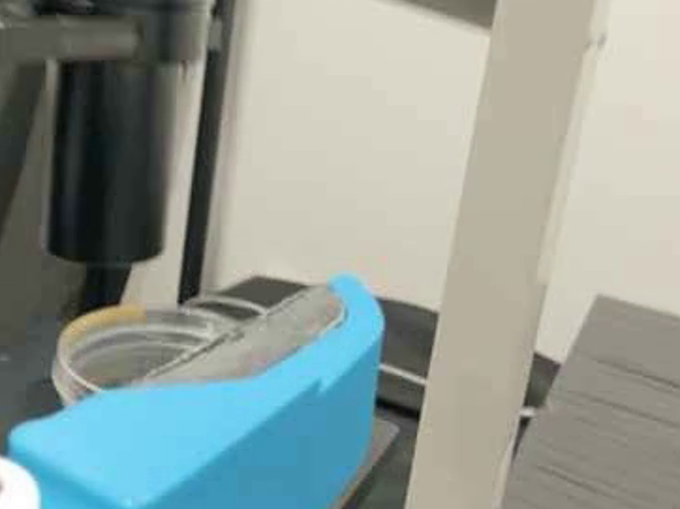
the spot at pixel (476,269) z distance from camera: 22.9 centimeters.
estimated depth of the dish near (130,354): 36.8 centimeters.
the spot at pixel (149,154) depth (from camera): 26.4 centimeters.
